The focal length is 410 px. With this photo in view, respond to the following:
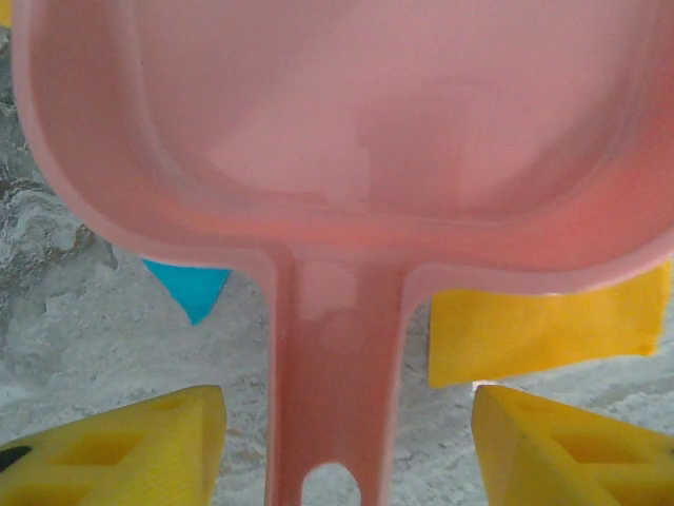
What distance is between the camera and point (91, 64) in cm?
9.6

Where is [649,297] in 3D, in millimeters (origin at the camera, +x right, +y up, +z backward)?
(75, -11, -100)

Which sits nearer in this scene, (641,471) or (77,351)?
(641,471)

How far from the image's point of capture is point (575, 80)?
0.092 m

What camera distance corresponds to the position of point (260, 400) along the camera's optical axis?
0.125 meters

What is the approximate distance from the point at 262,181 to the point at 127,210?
0.034 metres

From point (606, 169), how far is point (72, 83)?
0.122m

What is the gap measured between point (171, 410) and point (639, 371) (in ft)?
0.368

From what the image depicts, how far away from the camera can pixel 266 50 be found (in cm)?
10.1

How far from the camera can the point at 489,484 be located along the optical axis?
0.272 feet

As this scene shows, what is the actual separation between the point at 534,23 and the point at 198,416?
11.0 cm

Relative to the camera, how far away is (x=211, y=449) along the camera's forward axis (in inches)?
3.50

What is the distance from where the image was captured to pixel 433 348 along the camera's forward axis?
11.2cm

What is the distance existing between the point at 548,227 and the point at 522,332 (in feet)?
0.094

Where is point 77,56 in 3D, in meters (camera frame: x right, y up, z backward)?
(-0.060, 0.045, -0.092)

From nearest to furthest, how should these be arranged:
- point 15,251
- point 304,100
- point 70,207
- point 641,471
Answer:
point 641,471 → point 70,207 → point 304,100 → point 15,251

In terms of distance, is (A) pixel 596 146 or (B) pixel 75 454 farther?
(A) pixel 596 146

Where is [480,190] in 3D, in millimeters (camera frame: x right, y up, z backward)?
(34, 15, -101)

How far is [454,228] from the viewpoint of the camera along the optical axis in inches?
3.95

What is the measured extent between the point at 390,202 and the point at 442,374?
0.049m

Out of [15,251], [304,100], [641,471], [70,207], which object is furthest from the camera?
[15,251]

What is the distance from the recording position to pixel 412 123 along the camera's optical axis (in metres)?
0.100
